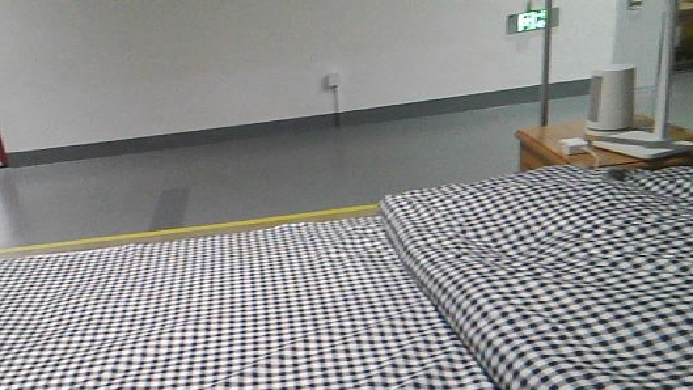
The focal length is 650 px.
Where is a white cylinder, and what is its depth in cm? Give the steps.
Pixel: (613, 81)
Edge pixels: (610, 129), (612, 65)
Apparent span = sqrt((612 - 610)**2 + (129 - 65)**2) = 64 px
True span ~ 17.8 cm
Depth = focal length * true span / apparent span = 650 * 17.8 / 64 = 180.8 cm
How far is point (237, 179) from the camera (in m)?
3.845
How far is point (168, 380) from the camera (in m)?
0.994
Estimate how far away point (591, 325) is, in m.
0.858
